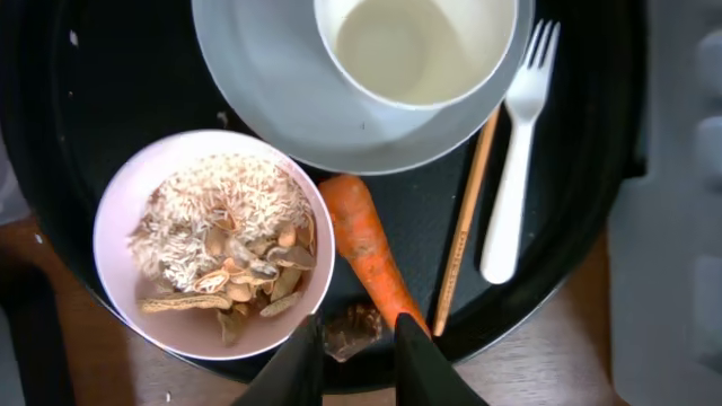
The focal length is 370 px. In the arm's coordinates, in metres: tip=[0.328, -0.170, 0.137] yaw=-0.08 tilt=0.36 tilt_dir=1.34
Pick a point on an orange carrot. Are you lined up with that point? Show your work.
Orange carrot: pixel (372, 250)
Where the gripper would land: (348, 241)
Gap right in the picture: about 0.015 m
Gap up in the picture: about -0.006 m
Picture right, in the arm's axes = (cos(yaw), sin(yaw)) = (cos(-0.08), sin(-0.08)) = (0.997, -0.080)
Picture up, in the arm's axes = (-sin(yaw), cos(yaw)) = (0.080, 0.997)
Move = gap right * picture right + gap up * picture up = 0.015 * (0.997, -0.080) + (-0.006) * (0.080, 0.997) = (0.014, -0.007) m
New position = tip + move = (0.328, -0.170) + (0.014, -0.007) = (0.342, -0.177) m
Distance to move = sqrt(0.014^2 + (-0.007)^2) = 0.016 m
Lined up (within 0.02 m)? 0.016 < 0.02, so yes
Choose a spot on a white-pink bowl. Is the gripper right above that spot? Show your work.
White-pink bowl: pixel (214, 244)
Where the gripper would land: (348, 241)
Gap right in the picture: about -0.074 m
Gap up in the picture: about -0.001 m
Picture right, in the arm's axes = (cos(yaw), sin(yaw)) = (cos(-0.08), sin(-0.08)) = (0.997, -0.080)
Picture up, in the arm's axes = (-sin(yaw), cos(yaw)) = (0.080, 0.997)
Move = gap right * picture right + gap up * picture up = -0.074 * (0.997, -0.080) + (-0.001) * (0.080, 0.997) = (-0.074, 0.005) m
New position = tip + move = (0.328, -0.170) + (-0.074, 0.005) = (0.254, -0.165) m
Distance to move = sqrt((-0.074)^2 + 0.005^2) = 0.074 m
Lined up (within 0.02 m)? 0.074 >= 0.02, so no
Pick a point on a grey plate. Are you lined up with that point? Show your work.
Grey plate: pixel (271, 107)
Where the gripper would land: (348, 241)
Gap right in the picture: about -0.046 m
Gap up in the picture: about 0.078 m
Picture right, in the arm's axes = (cos(yaw), sin(yaw)) = (cos(-0.08), sin(-0.08)) = (0.997, -0.080)
Picture up, in the arm's axes = (-sin(yaw), cos(yaw)) = (0.080, 0.997)
Move = gap right * picture right + gap up * picture up = -0.046 * (0.997, -0.080) + 0.078 * (0.080, 0.997) = (-0.040, 0.081) m
New position = tip + move = (0.328, -0.170) + (-0.040, 0.081) = (0.288, -0.089) m
Distance to move = sqrt((-0.040)^2 + 0.081^2) = 0.090 m
Lined up (within 0.02 m)? 0.090 >= 0.02, so no
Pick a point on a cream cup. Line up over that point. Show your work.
Cream cup: pixel (412, 51)
Where the gripper would land: (348, 241)
Gap right in the picture: about 0.039 m
Gap up in the picture: about 0.112 m
Picture right, in the arm's axes = (cos(yaw), sin(yaw)) = (cos(-0.08), sin(-0.08)) = (0.997, -0.080)
Picture up, in the arm's axes = (-sin(yaw), cos(yaw)) = (0.080, 0.997)
Move = gap right * picture right + gap up * picture up = 0.039 * (0.997, -0.080) + 0.112 * (0.080, 0.997) = (0.048, 0.109) m
New position = tip + move = (0.328, -0.170) + (0.048, 0.109) = (0.376, -0.061) m
Distance to move = sqrt(0.048^2 + 0.109^2) = 0.119 m
Lined up already (within 0.02 m)? 0.119 >= 0.02, so no
